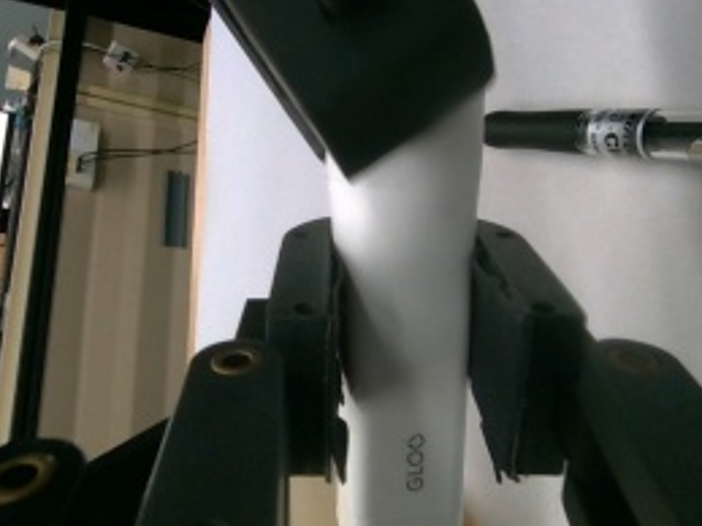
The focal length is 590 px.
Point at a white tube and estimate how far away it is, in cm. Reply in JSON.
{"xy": [405, 201], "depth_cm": 8.1}
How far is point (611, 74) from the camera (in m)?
0.158
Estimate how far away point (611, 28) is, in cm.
16.0
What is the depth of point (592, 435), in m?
0.066
